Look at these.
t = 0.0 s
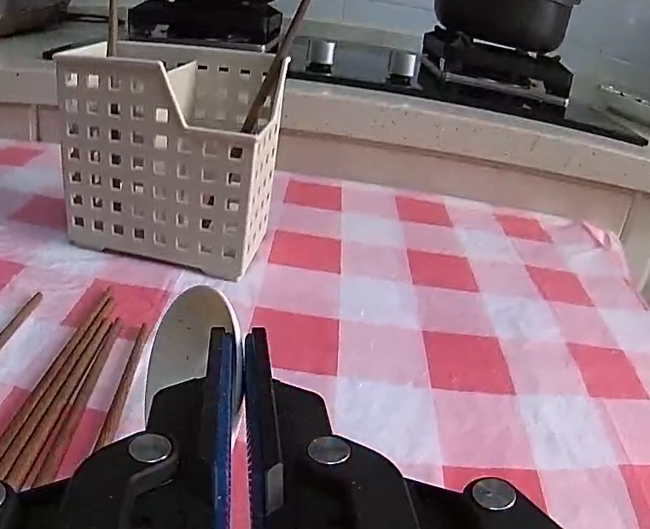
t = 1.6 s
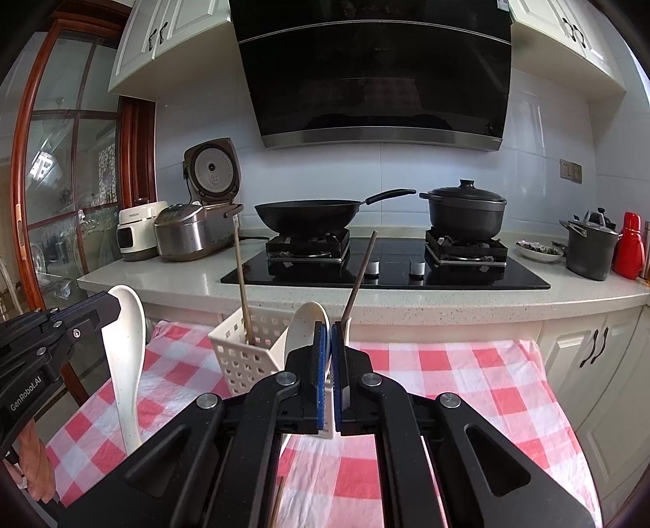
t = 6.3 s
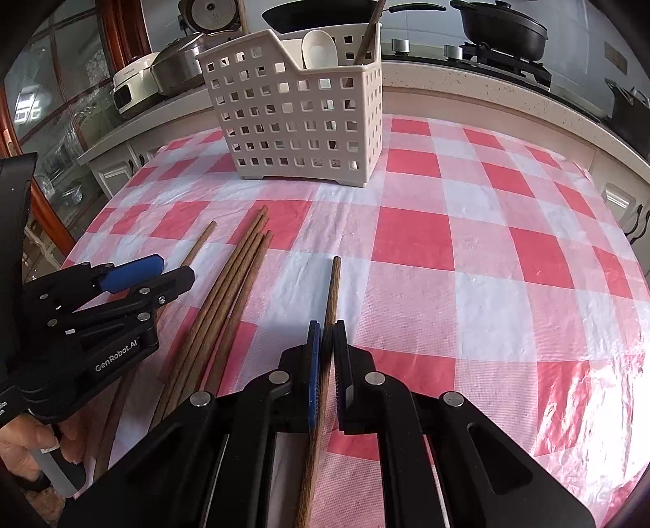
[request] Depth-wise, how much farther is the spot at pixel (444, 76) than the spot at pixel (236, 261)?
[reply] 7.7 centimeters.
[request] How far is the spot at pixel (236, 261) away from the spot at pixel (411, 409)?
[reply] 14.8 centimeters.
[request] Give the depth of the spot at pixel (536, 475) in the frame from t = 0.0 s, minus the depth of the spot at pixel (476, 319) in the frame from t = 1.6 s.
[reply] -14.9 centimeters.
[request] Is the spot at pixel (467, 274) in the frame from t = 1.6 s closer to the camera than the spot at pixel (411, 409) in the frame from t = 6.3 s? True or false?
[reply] False.
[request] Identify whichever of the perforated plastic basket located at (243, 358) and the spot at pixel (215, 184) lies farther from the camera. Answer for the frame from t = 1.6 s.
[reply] The spot at pixel (215, 184).
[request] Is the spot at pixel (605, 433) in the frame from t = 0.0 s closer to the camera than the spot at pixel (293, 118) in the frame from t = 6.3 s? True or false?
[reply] False.
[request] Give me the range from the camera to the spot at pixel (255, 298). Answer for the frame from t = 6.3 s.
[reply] 15.4 centimeters.
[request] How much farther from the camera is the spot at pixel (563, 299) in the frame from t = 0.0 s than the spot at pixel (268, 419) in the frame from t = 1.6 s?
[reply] 35.5 centimeters.
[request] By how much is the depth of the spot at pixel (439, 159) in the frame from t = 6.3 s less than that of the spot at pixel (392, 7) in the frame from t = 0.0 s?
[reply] 76.4 centimeters.
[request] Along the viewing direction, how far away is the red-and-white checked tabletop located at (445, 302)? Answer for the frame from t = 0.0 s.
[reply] 38.6 centimeters.
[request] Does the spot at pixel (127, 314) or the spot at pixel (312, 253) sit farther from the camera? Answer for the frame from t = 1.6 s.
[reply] The spot at pixel (312, 253).
